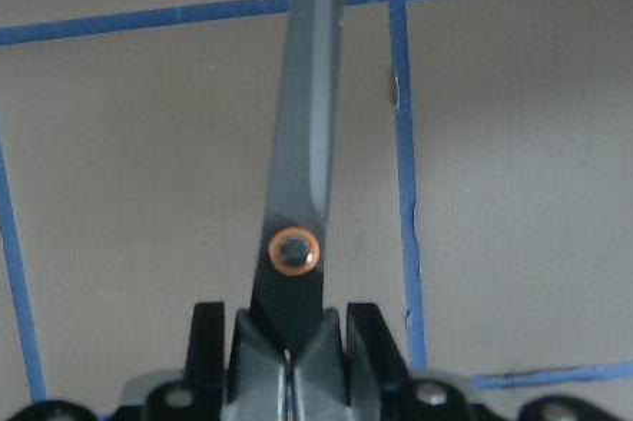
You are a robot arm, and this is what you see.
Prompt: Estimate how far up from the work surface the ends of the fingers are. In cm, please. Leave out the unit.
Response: 23.6

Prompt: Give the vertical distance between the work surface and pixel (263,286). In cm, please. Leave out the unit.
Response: 24.8

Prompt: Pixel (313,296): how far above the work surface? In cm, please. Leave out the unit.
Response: 25.0

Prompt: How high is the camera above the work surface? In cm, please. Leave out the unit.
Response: 38.4

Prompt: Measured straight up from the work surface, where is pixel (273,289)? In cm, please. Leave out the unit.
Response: 24.9

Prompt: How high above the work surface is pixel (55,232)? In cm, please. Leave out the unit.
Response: 0.0

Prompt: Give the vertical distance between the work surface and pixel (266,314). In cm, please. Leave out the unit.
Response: 24.9

